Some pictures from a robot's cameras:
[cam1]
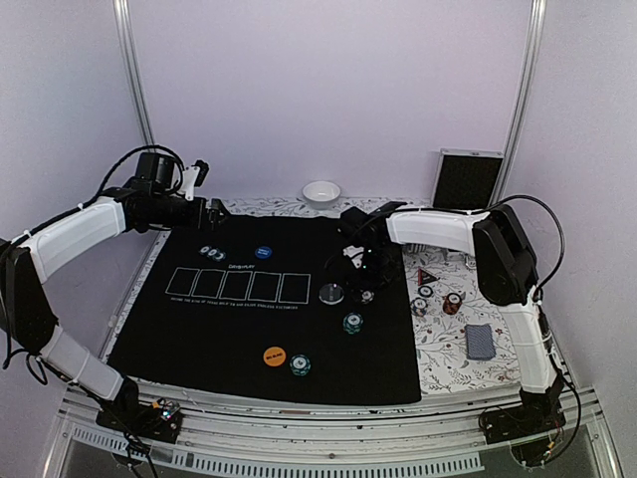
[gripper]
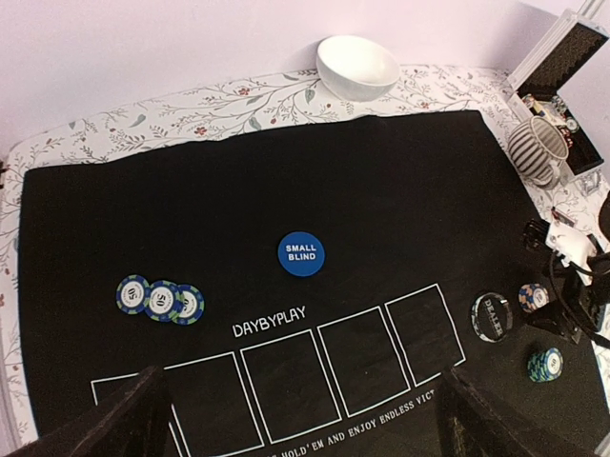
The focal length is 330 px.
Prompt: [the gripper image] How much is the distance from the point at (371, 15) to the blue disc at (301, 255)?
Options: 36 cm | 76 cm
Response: 36 cm

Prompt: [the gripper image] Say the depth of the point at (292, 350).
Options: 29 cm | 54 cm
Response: 29 cm

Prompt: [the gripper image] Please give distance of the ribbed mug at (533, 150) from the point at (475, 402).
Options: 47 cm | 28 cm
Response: 47 cm

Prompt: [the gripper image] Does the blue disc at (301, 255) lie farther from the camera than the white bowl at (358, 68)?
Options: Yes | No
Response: No

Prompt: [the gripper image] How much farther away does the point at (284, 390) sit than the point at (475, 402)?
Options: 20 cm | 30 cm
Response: 20 cm

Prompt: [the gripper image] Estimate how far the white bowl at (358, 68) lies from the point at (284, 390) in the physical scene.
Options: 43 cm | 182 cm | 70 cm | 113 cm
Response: 43 cm

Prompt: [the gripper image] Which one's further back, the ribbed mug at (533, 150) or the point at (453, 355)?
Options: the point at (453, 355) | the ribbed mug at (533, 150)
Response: the ribbed mug at (533, 150)

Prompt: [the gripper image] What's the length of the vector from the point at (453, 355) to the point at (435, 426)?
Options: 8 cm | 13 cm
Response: 8 cm

